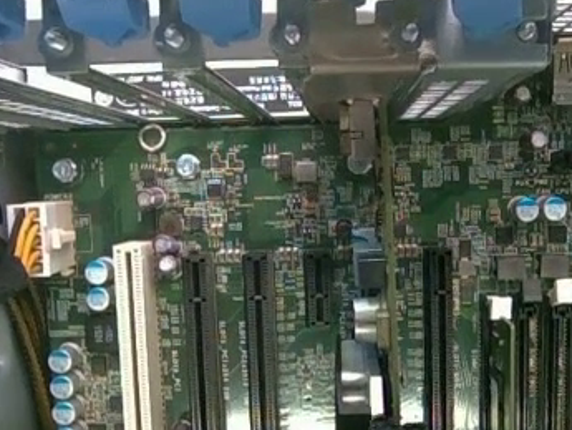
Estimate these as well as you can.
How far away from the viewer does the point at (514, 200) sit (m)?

0.215 metres

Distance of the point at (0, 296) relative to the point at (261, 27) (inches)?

4.6 inches

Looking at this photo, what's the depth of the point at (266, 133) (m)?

0.225 metres

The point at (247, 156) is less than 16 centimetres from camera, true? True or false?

false

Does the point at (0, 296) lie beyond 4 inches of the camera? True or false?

true

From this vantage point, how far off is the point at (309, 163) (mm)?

223 millimetres

